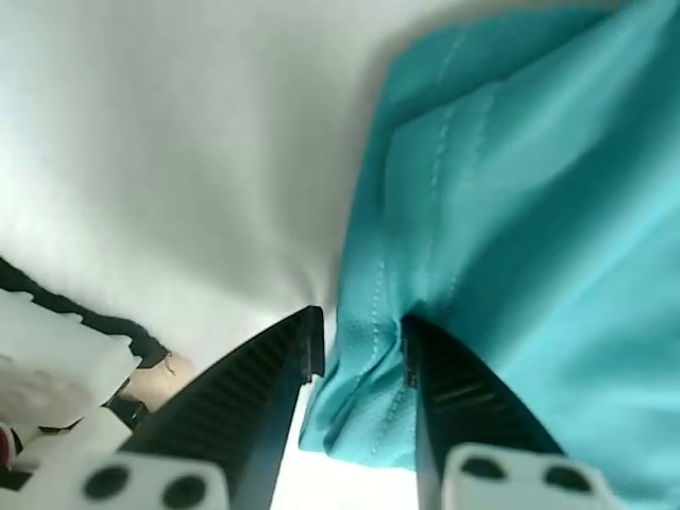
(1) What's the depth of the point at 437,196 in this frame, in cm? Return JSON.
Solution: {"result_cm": 11.3}
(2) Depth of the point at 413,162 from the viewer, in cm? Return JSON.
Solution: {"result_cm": 11.1}
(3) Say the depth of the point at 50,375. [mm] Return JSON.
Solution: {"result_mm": 131}
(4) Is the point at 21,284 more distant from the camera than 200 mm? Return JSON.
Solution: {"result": false}
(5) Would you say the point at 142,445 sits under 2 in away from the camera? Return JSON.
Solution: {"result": false}
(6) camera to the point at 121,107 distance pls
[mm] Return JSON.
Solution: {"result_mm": 111}
